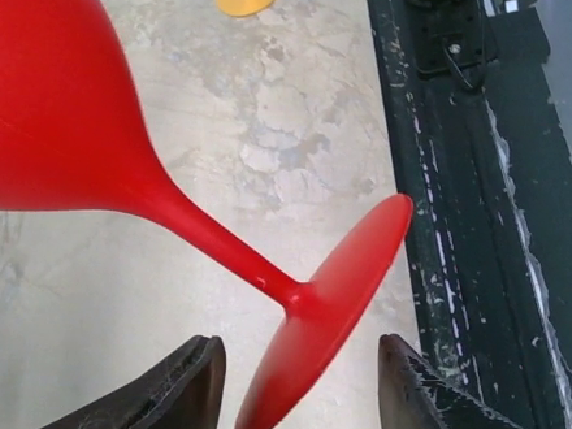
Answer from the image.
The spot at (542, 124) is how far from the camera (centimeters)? 43.3
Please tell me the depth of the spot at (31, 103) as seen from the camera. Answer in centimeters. 11.8
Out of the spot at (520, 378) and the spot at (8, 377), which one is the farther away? spot at (8, 377)
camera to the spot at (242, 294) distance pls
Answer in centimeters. 44.9
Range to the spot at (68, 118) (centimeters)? 12.3
